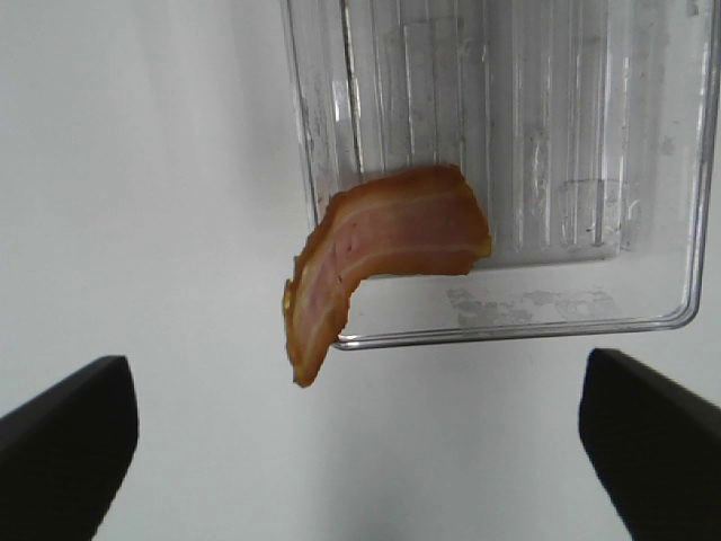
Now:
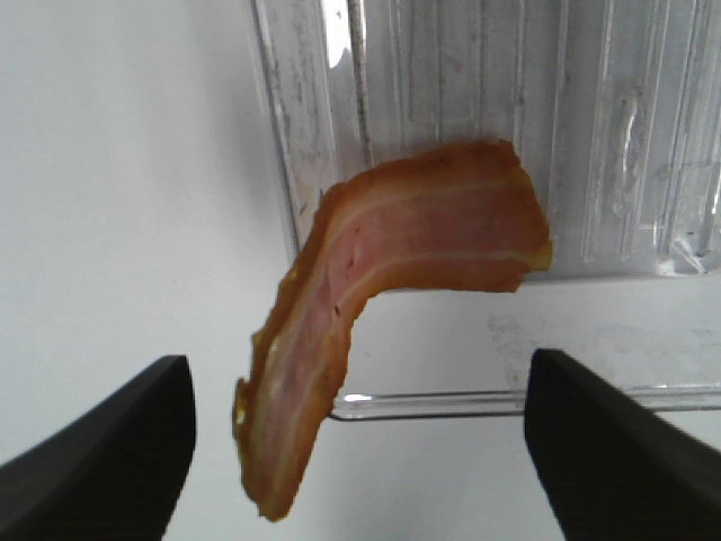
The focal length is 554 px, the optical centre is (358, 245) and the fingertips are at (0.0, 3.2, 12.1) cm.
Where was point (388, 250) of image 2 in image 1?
[375, 243]
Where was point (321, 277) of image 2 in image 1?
[331, 246]
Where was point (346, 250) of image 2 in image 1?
[346, 238]
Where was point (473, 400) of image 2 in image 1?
[434, 335]
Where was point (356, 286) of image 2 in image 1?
[353, 267]
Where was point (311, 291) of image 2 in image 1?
[325, 250]
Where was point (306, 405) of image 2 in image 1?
[321, 326]
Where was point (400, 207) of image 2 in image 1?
[383, 212]
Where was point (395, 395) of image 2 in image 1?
[380, 334]
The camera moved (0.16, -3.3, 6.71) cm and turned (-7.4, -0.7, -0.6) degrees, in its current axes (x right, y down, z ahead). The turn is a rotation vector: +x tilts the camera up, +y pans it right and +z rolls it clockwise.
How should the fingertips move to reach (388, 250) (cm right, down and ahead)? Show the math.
Match in image 1: (375, 243)
Lens distortion: small
Without the rotation = (375, 243) rotated by (7.4, 0.7, 0.6) degrees = (382, 171)
Shift in y = 171 - 250 = -79 px
Pixels from centre = 171 - 245 = -74 px
Depth = (focal length * move down - pixels from centre * move ahead) / shift = (554 * (-3.3) - (-74) * 6.71) / (-79) = (-1828.2 - (-496.54)) / (-79) = -1331.66 / (-79) = 16.9 cm
Right of the camera = (x - centre x) * depth / focal length = (388 - 358) * 16.9 / 554 = 0.9 cm
Down from the camera = (y - centre y) * depth / focal length = (250 - 245) * 16.9 / 554 = 0.2 cm
From the fingertips = (right, down, depth) - fingertips = (0.9, 0.2, 16.9) - (0.0, 3.2, 12.1) = (0.9, -3.0, 4.8) cm
Between the fingers? no
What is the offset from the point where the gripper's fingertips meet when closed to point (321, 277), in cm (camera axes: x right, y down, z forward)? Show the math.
Match in image 1: (331, 246)
Lens distortion: small
Without the rotation = (331, 246) rotated by (7.4, 0.7, 0.6) degrees = (338, 174)
Shift in y = 174 - 277 = -103 px
Pixels from centre = 174 - 245 = -71 px
Depth = (focal length * move down - pixels from centre * move ahead) / shift = (554 * (-3.3) - (-71) * 6.71) / (-103) = (-1828.2 - (-476.41)) / (-103) = -1351.79 / (-103) = 13.1 cm
Right of the camera = (x - centre x) * depth / focal length = (321 - 358) * 13.1 / 554 = -0.9 cm
Down from the camera = (y - centre y) * depth / focal length = (277 - 245) * 13.1 / 554 = 0.8 cm
From the fingertips = (right, down, depth) - fingertips = (-0.9, 0.8, 13.1) - (0.0, 3.2, 12.1) = (-0.9, -2.4, 1.0) cm
Between the fingers? no
